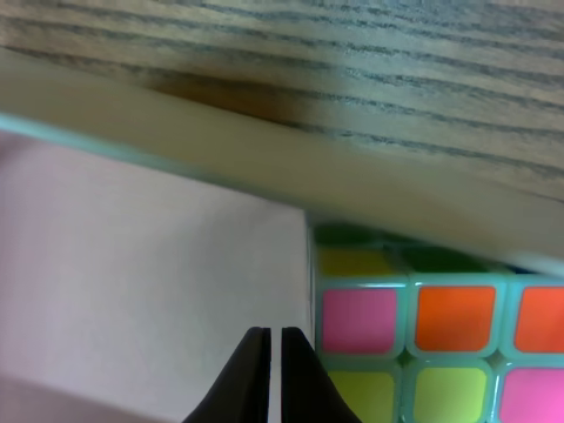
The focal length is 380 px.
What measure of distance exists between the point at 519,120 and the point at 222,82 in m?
0.095

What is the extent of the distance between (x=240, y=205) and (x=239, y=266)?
2.3cm

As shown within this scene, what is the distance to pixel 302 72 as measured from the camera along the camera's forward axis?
12.0cm

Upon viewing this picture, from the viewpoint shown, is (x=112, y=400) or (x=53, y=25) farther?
(x=112, y=400)

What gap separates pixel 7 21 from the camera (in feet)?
0.385

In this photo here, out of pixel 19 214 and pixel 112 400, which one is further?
pixel 112 400

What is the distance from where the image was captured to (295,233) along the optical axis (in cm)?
13.4

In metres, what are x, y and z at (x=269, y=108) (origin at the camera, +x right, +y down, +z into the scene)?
(-0.004, -0.033, 0.123)

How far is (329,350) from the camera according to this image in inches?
3.59

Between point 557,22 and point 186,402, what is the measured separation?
0.606 feet

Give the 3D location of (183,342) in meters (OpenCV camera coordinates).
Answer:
(-0.038, 0.051, 0.147)

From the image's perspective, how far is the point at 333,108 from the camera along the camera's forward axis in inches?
4.83

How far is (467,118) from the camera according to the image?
123 mm

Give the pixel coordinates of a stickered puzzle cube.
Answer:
(448, 341)

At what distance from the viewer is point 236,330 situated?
145 mm

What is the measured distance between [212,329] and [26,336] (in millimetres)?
75

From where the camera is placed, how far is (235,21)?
0.116 metres
